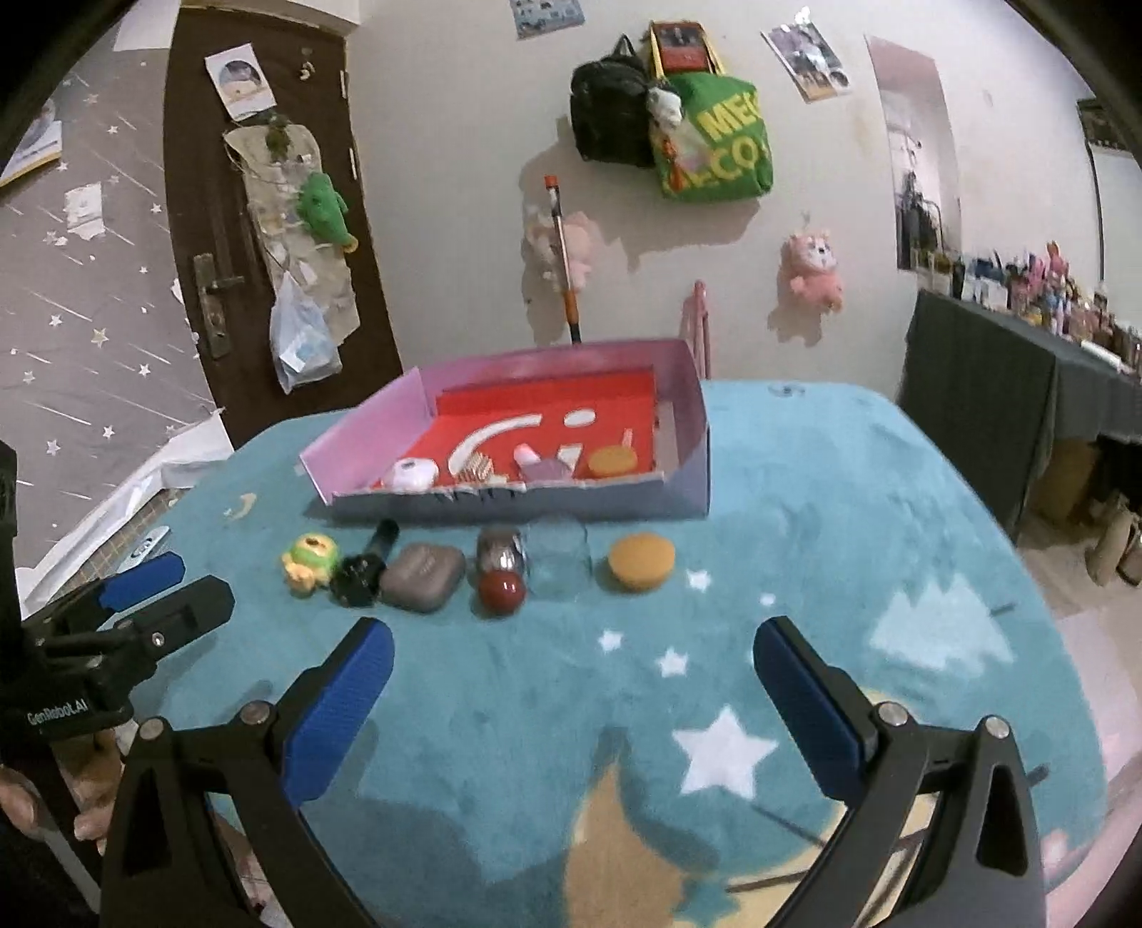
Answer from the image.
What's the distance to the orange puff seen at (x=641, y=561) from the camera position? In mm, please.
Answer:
Looks like 238mm.
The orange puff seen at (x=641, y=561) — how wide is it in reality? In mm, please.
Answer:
Just about 39mm.
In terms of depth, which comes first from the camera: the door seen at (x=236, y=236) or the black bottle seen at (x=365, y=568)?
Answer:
The black bottle, it seems.
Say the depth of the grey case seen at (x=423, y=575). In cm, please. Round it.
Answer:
It's roughly 25cm from the lens.
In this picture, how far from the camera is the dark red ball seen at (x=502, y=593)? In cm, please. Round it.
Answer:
Estimated at 23cm.
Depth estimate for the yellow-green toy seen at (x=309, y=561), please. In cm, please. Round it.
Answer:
26cm.
